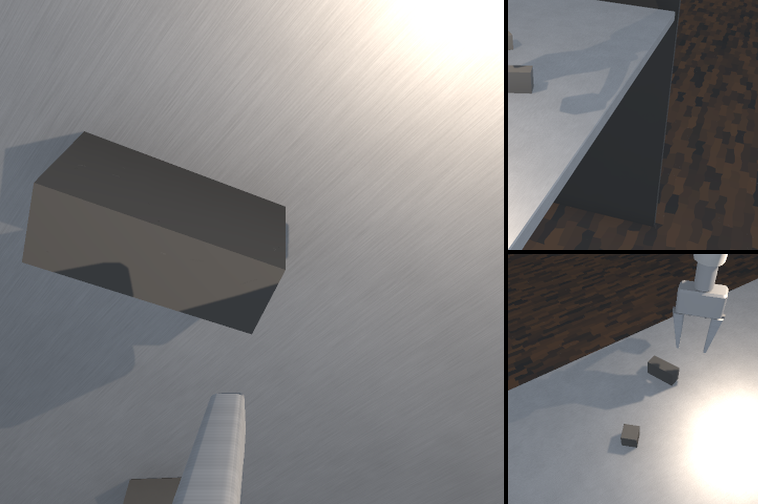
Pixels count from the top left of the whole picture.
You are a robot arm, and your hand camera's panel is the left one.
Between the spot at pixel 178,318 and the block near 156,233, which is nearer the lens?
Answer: The block near 156,233
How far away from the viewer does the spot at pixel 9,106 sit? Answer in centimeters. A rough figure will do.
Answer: 19 cm
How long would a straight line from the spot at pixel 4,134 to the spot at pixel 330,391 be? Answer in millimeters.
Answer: 197 mm
